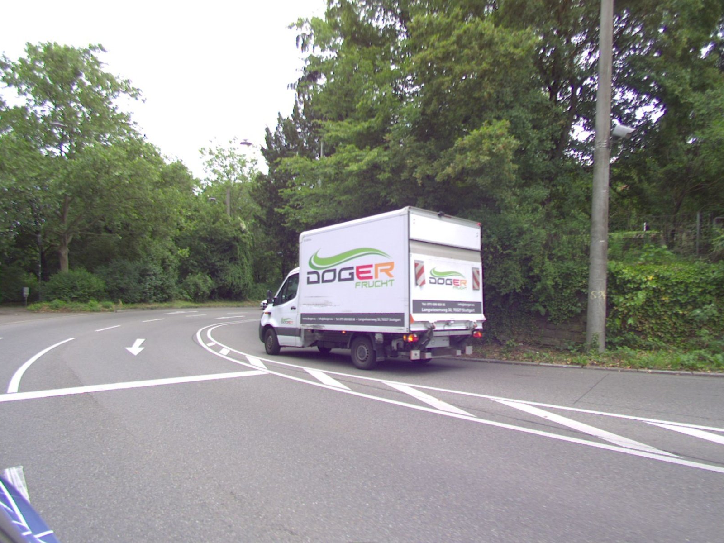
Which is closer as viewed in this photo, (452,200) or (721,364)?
(721,364)

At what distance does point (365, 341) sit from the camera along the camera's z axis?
32.1 ft

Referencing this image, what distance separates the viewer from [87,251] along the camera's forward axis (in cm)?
3426

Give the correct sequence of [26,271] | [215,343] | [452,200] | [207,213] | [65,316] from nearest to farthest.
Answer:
[452,200], [215,343], [65,316], [26,271], [207,213]

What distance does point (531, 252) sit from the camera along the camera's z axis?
10385 mm

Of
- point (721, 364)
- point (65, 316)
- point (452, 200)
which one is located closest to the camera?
point (721, 364)

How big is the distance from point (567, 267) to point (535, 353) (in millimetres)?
2056

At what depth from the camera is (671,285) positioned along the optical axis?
9.24m

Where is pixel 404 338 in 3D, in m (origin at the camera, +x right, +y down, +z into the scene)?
(0.78, 1.16, 8.11)

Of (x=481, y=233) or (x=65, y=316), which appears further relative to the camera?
(x=65, y=316)

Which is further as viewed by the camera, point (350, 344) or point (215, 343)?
point (215, 343)

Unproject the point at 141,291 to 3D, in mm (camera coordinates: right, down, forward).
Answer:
(-15653, 1366, 32227)

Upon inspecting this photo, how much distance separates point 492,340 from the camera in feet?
28.8

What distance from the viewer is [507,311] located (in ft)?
29.9

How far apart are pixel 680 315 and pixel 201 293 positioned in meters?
36.9

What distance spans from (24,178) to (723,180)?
29.2 m

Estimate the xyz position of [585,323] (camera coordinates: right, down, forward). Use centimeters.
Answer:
(507, 114, 1019)

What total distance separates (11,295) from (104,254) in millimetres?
6785

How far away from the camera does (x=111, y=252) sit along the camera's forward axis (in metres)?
35.0

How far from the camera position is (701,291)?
8.92 metres

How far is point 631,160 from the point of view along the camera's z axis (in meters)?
12.0

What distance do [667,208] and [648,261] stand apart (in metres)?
1.94

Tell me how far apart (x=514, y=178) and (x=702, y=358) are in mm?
4871
